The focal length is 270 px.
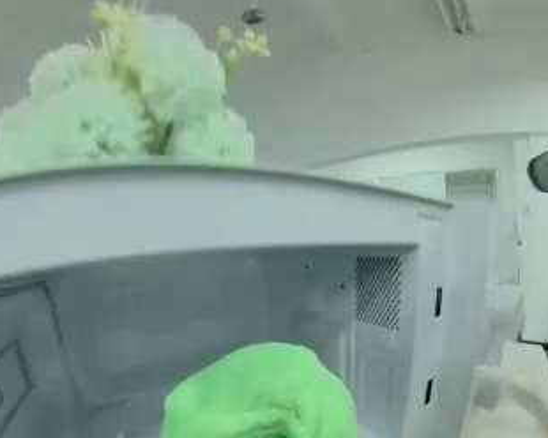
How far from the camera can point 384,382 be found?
17.8 cm

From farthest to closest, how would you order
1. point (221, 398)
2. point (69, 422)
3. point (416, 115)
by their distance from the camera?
point (416, 115) → point (69, 422) → point (221, 398)

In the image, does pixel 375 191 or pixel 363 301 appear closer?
pixel 375 191

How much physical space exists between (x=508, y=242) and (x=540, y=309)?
303.0cm

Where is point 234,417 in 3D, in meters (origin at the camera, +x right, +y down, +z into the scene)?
(-0.017, 0.071, 0.080)

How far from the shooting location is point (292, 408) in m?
0.079

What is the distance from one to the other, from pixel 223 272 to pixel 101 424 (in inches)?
9.93

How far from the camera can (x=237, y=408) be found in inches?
3.24

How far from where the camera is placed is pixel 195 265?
355 millimetres

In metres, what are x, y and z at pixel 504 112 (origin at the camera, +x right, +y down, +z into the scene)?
(2.205, -1.259, 2.215)

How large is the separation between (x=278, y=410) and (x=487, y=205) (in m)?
0.193

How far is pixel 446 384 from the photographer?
0.539 feet

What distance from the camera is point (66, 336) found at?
0.853 ft

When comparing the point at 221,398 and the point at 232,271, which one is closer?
the point at 221,398

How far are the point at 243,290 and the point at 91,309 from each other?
0.205 metres

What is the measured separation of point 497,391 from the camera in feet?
0.464

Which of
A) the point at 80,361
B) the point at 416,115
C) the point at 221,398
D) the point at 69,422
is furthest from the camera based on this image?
the point at 416,115

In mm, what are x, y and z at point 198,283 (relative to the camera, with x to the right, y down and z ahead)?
(-104, 84, 354)

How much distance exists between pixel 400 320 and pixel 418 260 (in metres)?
0.048

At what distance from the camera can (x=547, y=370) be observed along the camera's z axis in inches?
11.63

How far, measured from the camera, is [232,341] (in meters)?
0.366

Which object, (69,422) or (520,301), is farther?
(69,422)

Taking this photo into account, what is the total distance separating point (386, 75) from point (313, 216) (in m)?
3.577
